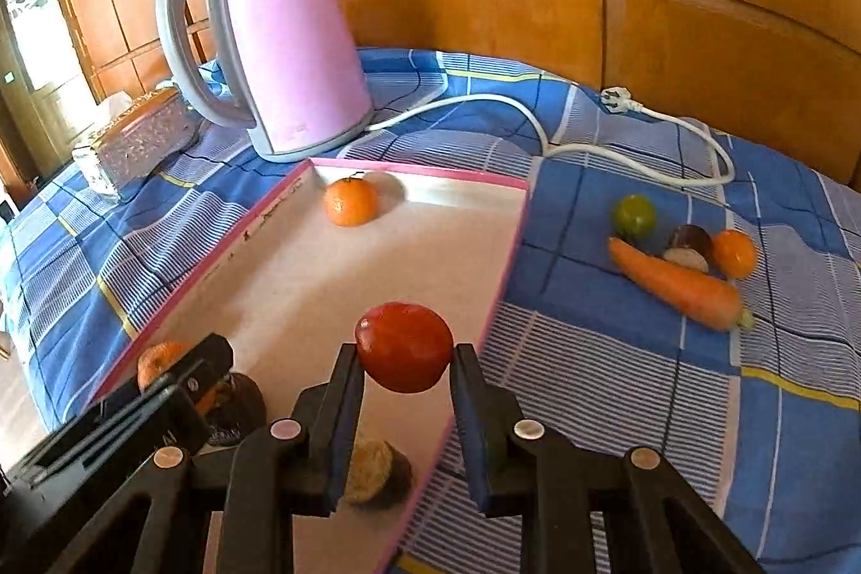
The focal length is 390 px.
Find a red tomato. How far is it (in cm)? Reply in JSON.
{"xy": [405, 347], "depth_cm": 11.1}
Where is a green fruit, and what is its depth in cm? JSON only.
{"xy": [636, 216], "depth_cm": 23.6}
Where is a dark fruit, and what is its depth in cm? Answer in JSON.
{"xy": [690, 246], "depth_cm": 20.0}
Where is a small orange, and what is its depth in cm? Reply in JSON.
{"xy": [734, 253], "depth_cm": 19.9}
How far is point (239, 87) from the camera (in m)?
0.34
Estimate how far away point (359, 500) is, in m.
0.13
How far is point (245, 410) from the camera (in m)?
0.17
